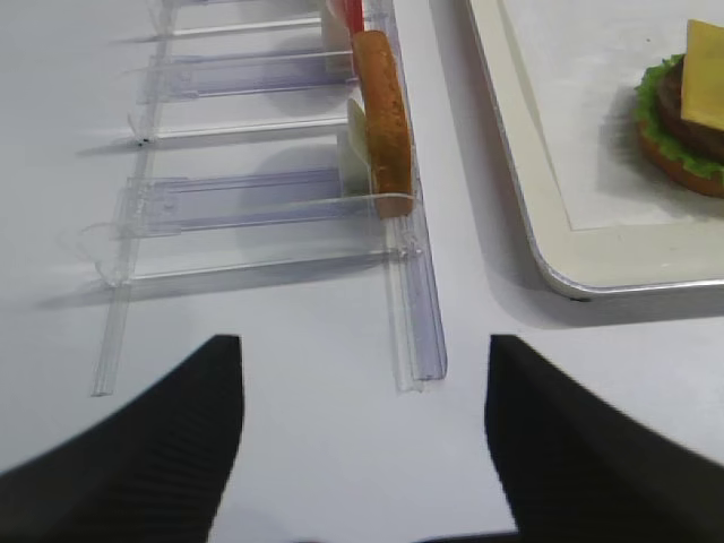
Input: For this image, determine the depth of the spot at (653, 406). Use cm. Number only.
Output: 27.0
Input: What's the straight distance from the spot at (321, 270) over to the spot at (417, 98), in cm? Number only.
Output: 15.0
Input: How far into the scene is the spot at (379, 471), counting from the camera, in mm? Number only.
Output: 261
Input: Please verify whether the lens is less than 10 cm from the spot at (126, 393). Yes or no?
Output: No
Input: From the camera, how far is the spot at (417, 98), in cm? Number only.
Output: 38.9
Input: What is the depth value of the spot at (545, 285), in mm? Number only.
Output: 307
